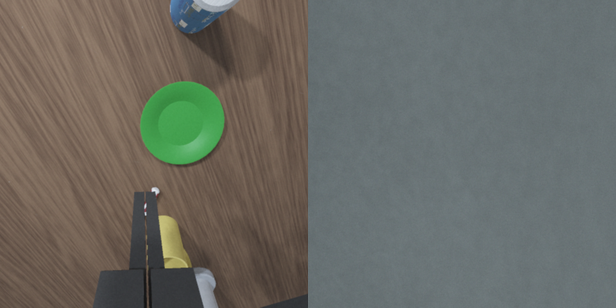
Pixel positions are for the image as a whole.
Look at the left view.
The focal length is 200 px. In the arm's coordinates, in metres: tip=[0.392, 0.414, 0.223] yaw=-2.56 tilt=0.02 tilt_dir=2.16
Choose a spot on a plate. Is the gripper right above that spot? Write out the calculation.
Plate: at (182, 122)
Where the gripper would land: (143, 129)
Gap right in the picture ≈ 0.072 m
Gap up in the picture ≈ 0.008 m
Picture right, in the arm's axes = (cos(yaw), sin(yaw)) = (cos(-2.56), sin(-2.56)) = (-0.836, -0.549)
Picture up, in the arm's axes = (-sin(yaw), cos(yaw)) = (0.549, -0.836)
Move = gap right × picture right + gap up × picture up = 0.072 × (-0.836, -0.549) + 0.008 × (0.549, -0.836) = (-0.056, -0.046) m
Goal = tip + move = (0.392, 0.414) + (-0.056, -0.046) = (0.336, 0.368) m
Length of the move = √((-0.056)² + (-0.046)²) = 0.072 m
Lined up (within 0.02 m)? 0.072 ≥ 0.02, so no
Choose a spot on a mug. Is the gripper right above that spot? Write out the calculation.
Mug: at (172, 244)
Where the gripper would land: (143, 129)
Gap right in the picture ≈ 0.050 m
Gap up in the picture ≈ -0.204 m
Picture right, in the arm's axes = (cos(yaw), sin(yaw)) = (cos(-2.56), sin(-2.56)) = (-0.836, -0.549)
Picture up, in the arm's axes = (-sin(yaw), cos(yaw)) = (0.549, -0.836)
Move = gap right × picture right + gap up × picture up = 0.050 × (-0.836, -0.549) + (-0.204) × (0.549, -0.836) = (-0.154, 0.143) m
Goal = tip + move = (0.392, 0.414) + (-0.154, 0.143) = (0.238, 0.557) m
Length of the move = √((-0.154)² + 0.143²) = 0.210 m
Lined up (within 0.02 m)? 0.210 ≥ 0.02, so no
